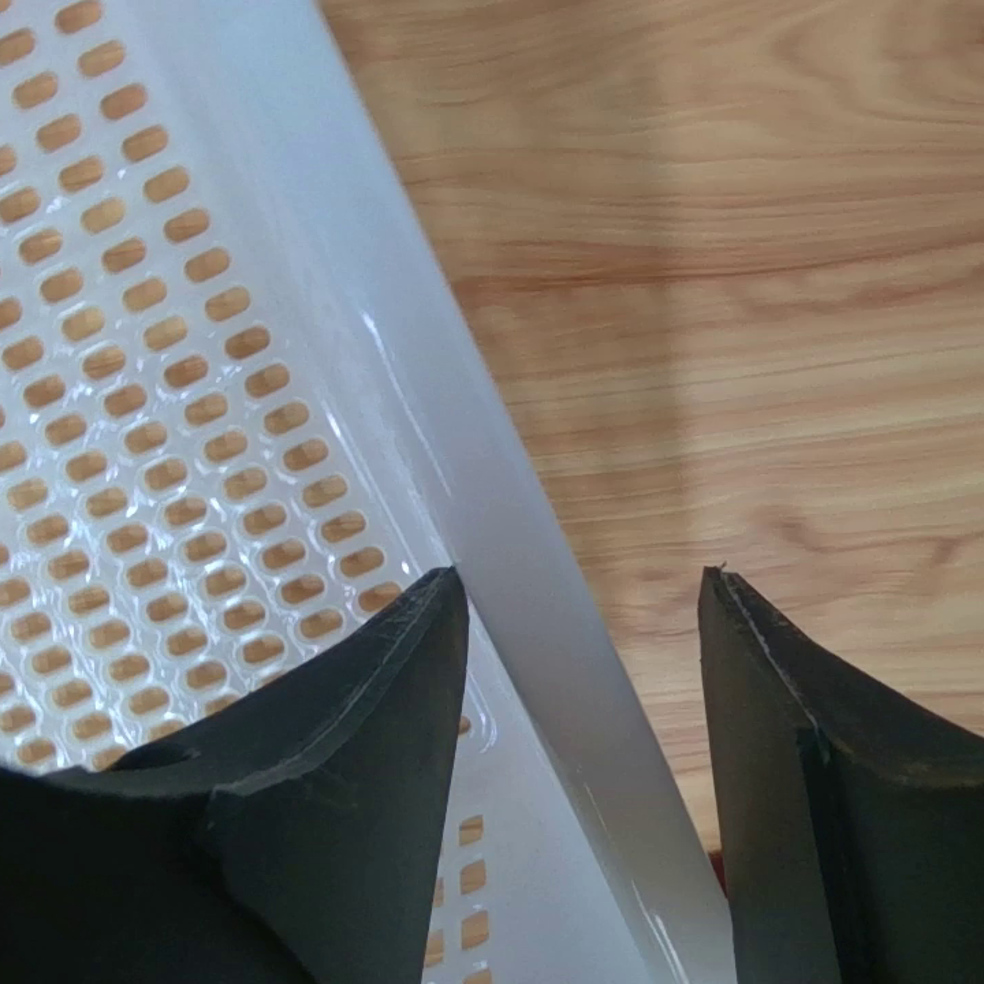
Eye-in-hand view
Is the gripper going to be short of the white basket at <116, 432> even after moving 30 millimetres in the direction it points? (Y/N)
Y
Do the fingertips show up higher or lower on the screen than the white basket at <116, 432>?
lower
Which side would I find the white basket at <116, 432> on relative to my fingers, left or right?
left
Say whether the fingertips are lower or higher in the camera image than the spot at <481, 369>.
lower
